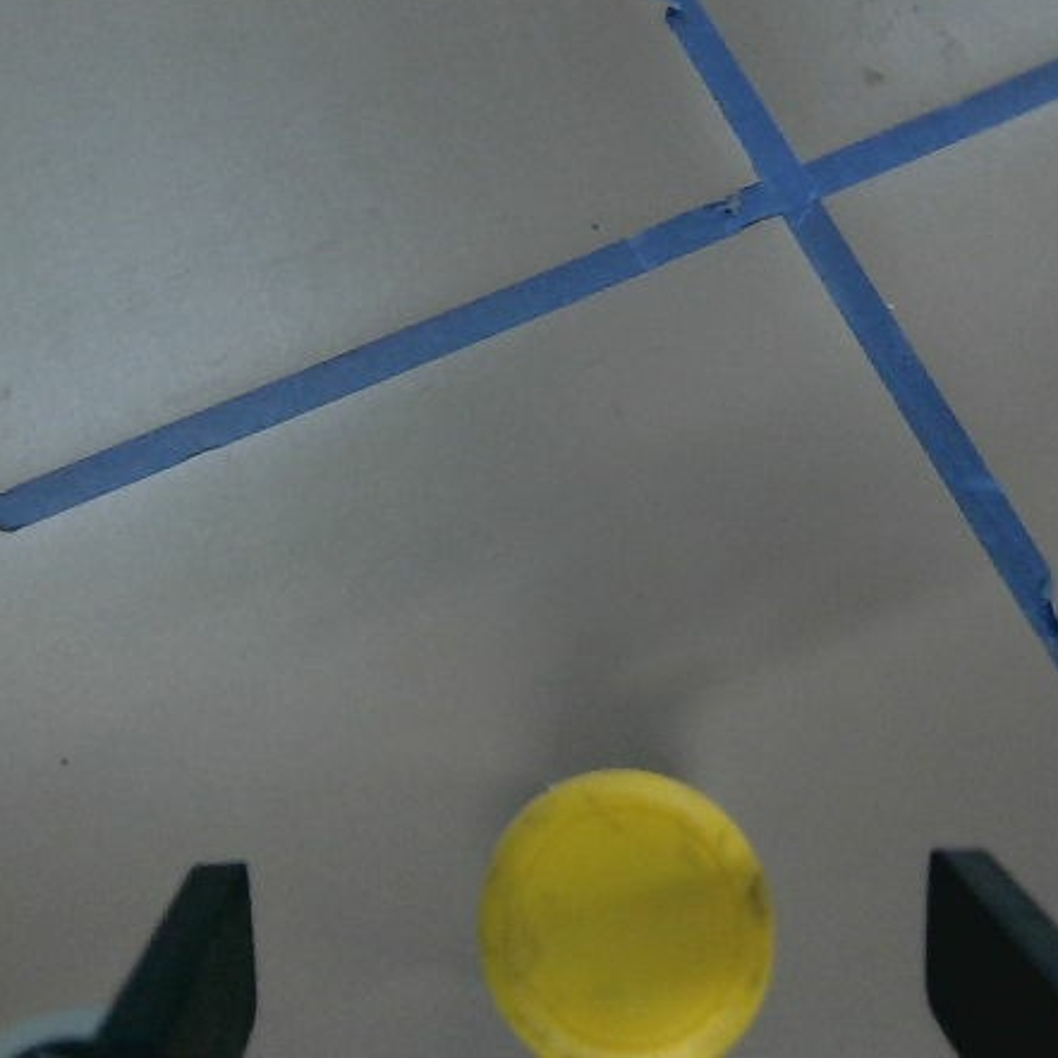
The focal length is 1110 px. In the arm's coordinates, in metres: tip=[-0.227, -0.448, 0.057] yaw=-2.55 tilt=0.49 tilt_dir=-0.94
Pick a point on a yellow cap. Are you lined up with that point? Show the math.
Yellow cap: pixel (625, 915)
Spot straight below the gripper: (582, 884)
Error right in the image ≈ 0.005 m
Error up in the image ≈ -0.003 m
Image right, in the arm's axes = (cos(yaw), sin(yaw)) = (cos(-2.55), sin(-2.55)) = (-0.830, -0.558)
Image up, in the arm's axes = (-sin(yaw), cos(yaw)) = (0.558, -0.830)
Move = error right × image right + error up × image up = 0.005 × (-0.830, -0.558) + (-0.003) × (0.558, -0.830) = (-0.006, 0.000) m
New position = tip + move = (-0.227, -0.448) + (-0.006, 0.000) = (-0.233, -0.448) m
Length of the move = √((-0.006)² + 0.000²) = 0.006 m
Lined up (within 0.02 m)? 0.006 < 0.02, so yes
